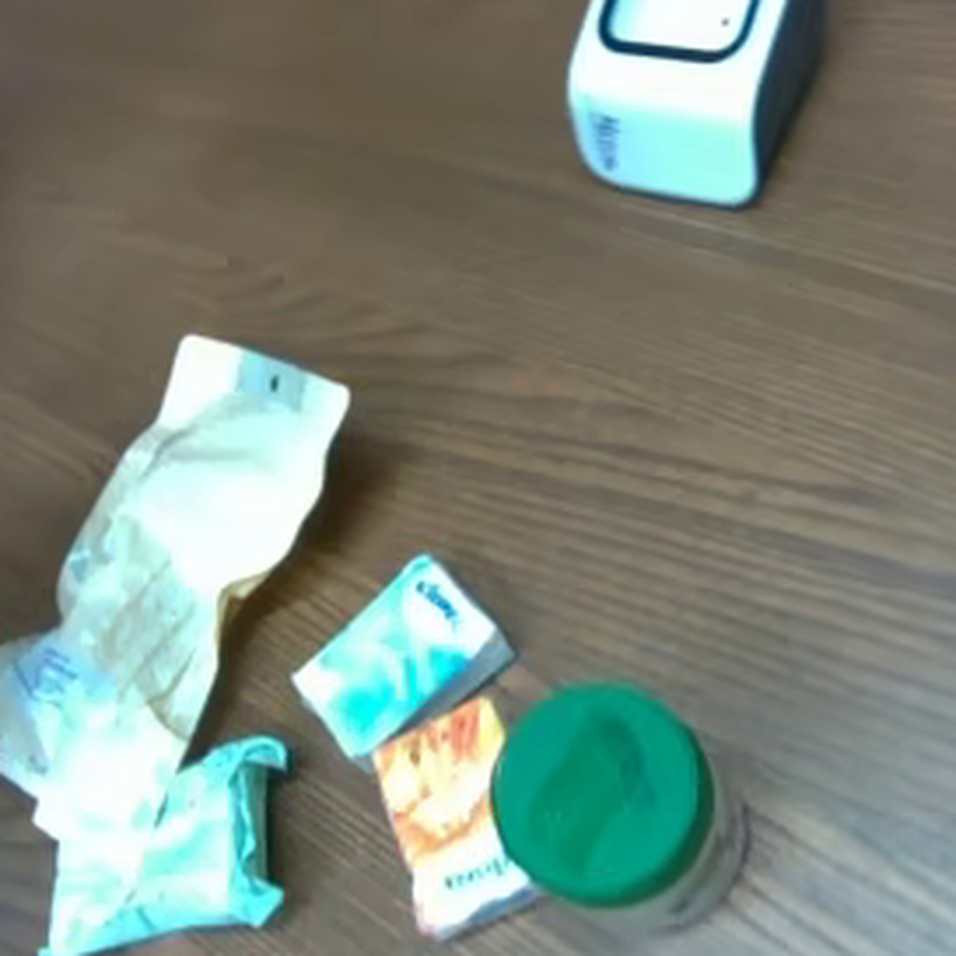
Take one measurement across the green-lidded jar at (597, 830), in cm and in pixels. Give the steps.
Actual size ≈ 6.3 cm
Opposite edges: (541, 887), (692, 736)
Size in the image = √((692 - 541)² + (887 - 736)²) = 214 px
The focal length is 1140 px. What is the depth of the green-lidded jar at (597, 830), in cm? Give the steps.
Distance from the camera = focal length · actual size / size in the image = 1140 · 6.3 / 214 = 33.6 cm
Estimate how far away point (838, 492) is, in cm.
44.7
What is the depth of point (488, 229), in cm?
56.5
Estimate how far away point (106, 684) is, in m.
0.465
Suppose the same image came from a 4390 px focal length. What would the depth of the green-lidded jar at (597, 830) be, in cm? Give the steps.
Distance from the camera = focal length · actual size / size in the image = 4390 · 6.3 / 214 = 129.2 cm
